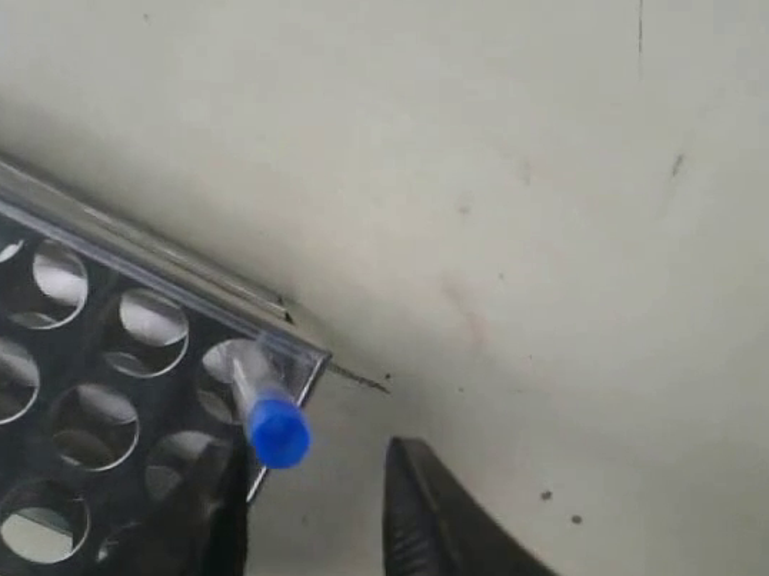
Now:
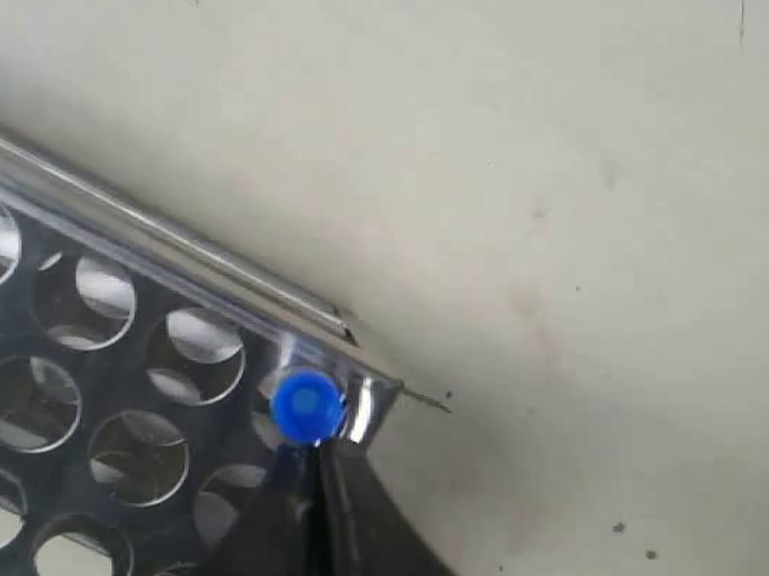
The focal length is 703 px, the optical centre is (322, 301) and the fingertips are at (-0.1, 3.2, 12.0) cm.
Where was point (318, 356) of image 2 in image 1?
[257, 332]
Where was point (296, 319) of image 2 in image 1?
[237, 300]
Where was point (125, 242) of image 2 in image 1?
[78, 231]
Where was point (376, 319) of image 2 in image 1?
[318, 307]
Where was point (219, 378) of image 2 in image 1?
[166, 355]
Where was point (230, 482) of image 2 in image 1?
[175, 454]
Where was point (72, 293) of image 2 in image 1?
[30, 283]
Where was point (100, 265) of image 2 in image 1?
[55, 258]
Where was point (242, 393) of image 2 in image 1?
[187, 366]
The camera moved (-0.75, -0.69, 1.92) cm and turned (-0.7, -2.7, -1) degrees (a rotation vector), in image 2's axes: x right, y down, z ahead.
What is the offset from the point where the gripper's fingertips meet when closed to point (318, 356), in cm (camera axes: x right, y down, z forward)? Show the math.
Match in image 1: (257, 332)
Lens distortion: small
Corrected for the turn = (257, 332) rotated by (0.7, 2.7, 1) degrees = (290, 322)
Parallax in y = 322 - 356 = -34 px
Pixels from centre = 322 - 301 = 21 px
Depth = (focal length · move down - pixels from centre · move ahead) / parallax = (703 · (-0.69) - 21 · 1.92) / (-34) = (-485.07 - 40.32) / (-34) = -525.39 / (-34) = 15.5 cm
Right of the camera = (x - centre x) · depth / focal length = (318 - 322) · 15.5 / 703 = -0.1 cm
Down from the camera = (y - centre y) · depth / focal length = (356 - 301) · 15.5 / 703 = 1.2 cm
From the fingertips = (right, down, depth) - fingertips = (-0.1, 1.2, 15.5) - (-0.1, 3.2, 12.0) = (0.0, -2.0, 3.5) cm
Is that point where the fingertips would close? no
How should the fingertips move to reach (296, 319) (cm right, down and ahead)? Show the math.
Match in image 1: (237, 300)
Lens distortion: small
Corrected for the turn = (237, 300) rotated by (0.7, 2.7, 1) degrees = (271, 290)
Parallax in y = 290 - 319 = -29 px
Pixels from centre = 290 - 301 = -11 px
Depth = (focal length · move down - pixels from centre · move ahead) / parallax = (703 · (-0.69) - (-11) · 1.92) / (-29) = (-485.07 - (-21.12)) / (-29) = -463.95 / (-29) = 16.0 cm
Right of the camera = (x - centre x) · depth / focal length = (296 - 322) · 16.0 / 703 = -0.6 cm
Down from the camera = (y - centre y) · depth / focal length = (319 - 301) · 16.0 / 703 = 0.4 cm
From the fingertips = (right, down, depth) - fingertips = (-0.6, 0.4, 16.0) - (-0.1, 3.2, 12.0) = (-0.5, -2.8, 4.0) cm
Is that point where the fingertips would close? no
